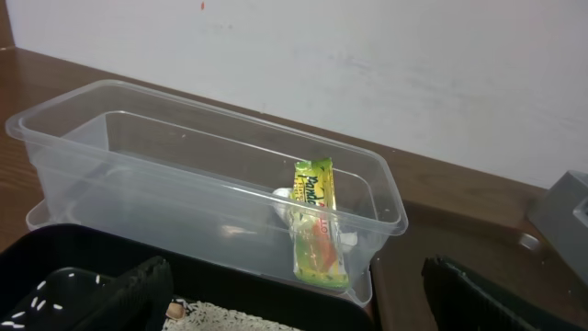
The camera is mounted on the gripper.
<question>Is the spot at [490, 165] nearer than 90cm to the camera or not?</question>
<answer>Yes</answer>
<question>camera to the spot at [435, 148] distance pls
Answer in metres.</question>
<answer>0.622m</answer>
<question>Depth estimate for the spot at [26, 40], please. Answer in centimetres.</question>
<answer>56.4cm</answer>
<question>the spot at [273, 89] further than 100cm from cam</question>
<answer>No</answer>
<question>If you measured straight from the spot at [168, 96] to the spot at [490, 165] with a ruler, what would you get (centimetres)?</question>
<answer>64.2cm</answer>
